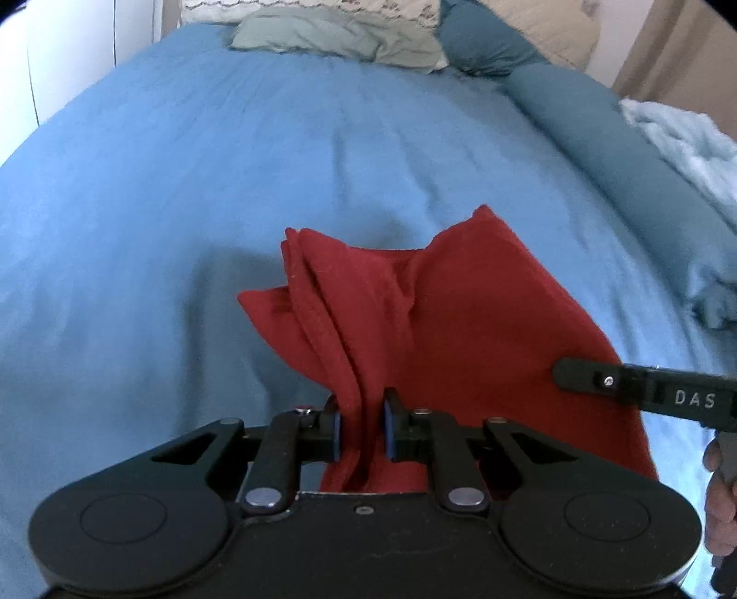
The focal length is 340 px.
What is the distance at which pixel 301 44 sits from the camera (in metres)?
0.737

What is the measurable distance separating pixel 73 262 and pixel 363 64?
2.911 feet

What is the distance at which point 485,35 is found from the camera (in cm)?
90.6

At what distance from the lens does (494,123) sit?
680 mm

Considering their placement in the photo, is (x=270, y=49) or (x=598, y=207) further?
(x=270, y=49)

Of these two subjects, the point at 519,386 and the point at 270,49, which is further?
the point at 270,49

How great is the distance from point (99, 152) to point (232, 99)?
0.254 meters

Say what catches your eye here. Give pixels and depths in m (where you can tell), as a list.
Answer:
- blue bedspread [184,207]: 0.309 m
- red cloth [460,322]

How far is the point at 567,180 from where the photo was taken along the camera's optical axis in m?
0.587

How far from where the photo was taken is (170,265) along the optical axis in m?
0.267

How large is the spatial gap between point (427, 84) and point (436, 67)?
171mm

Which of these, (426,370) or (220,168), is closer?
(426,370)

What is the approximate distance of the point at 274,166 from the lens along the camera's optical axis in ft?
1.252

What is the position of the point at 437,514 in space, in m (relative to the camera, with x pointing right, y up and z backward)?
(0.014, -0.037, -0.057)

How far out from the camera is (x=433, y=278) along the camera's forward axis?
0.201 m

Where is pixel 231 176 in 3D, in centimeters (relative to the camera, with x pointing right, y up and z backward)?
(-15.6, 16.4, -35.4)

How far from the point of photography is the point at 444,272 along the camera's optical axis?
0.658 feet

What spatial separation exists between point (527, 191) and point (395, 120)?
265 millimetres
